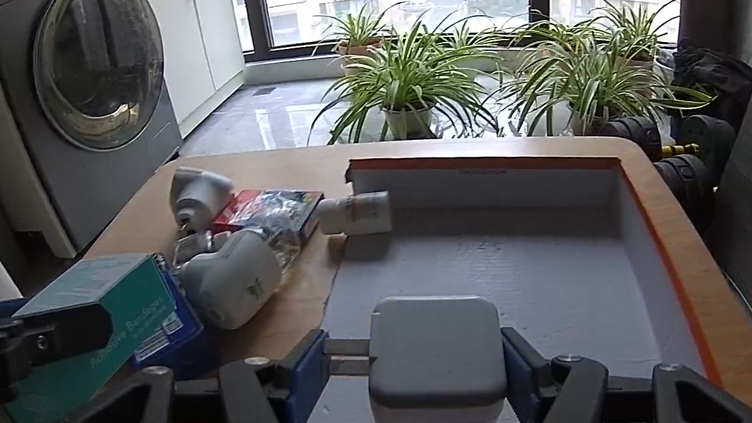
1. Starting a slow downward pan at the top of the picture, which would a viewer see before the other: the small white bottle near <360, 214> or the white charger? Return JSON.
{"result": "the small white bottle"}
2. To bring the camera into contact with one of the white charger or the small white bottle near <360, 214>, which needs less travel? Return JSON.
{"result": "the white charger"}
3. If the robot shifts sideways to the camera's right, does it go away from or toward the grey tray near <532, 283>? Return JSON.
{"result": "toward"}
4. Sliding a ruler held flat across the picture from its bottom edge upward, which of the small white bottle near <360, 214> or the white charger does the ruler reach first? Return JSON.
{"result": "the white charger"}
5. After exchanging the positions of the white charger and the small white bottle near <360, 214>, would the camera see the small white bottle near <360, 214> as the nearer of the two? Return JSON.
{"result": "yes"}
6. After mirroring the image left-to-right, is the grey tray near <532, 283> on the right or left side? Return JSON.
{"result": "left"}
